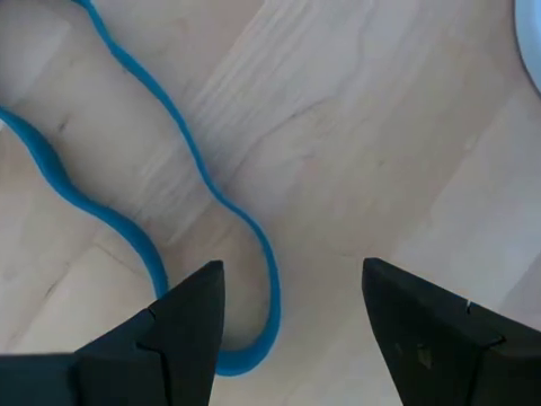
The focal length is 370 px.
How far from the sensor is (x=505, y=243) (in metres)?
0.140

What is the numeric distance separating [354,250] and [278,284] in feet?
0.099

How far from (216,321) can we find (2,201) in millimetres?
89

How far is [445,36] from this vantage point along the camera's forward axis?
134mm

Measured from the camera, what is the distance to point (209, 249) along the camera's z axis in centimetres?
12.9

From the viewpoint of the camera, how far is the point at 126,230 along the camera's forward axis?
0.121 metres

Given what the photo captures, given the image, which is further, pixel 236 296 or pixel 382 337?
pixel 236 296

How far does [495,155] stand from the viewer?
0.138 meters

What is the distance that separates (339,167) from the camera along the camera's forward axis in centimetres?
13.2

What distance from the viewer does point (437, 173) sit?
0.447 ft

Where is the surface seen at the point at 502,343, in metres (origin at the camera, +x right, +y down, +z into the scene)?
(0.037, 0.023, 0.059)

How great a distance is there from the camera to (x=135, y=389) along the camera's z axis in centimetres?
4.8

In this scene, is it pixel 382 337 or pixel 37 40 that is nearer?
pixel 382 337

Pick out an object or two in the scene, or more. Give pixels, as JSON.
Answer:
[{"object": "blue rubber band", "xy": [120, 193]}]

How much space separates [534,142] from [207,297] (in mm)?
134

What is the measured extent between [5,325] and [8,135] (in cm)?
6.6

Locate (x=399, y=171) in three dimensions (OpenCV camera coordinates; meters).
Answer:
(0.047, -0.011, 0.135)

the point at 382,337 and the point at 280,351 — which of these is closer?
the point at 382,337
